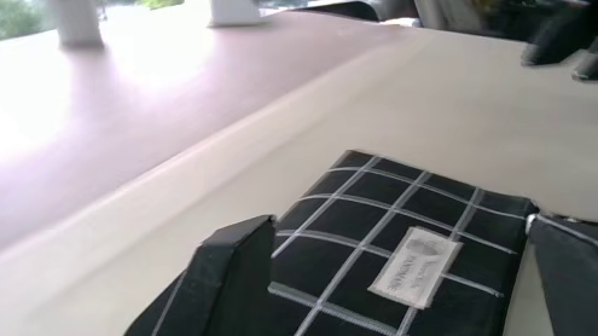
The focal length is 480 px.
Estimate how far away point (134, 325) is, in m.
0.07
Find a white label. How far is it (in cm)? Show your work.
Location: (410, 277)
Opposite edges: (393, 255), (440, 280)
Size in pixels = √((440 - 393)² + (280 - 255)²) = 53 px
Physical size ≈ 2.6 cm
Depth = focal length · physical size / size in pixels = 480 · 2.6 / 53 = 23.5 cm
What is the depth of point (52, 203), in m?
0.29
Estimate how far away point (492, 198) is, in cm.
29.7
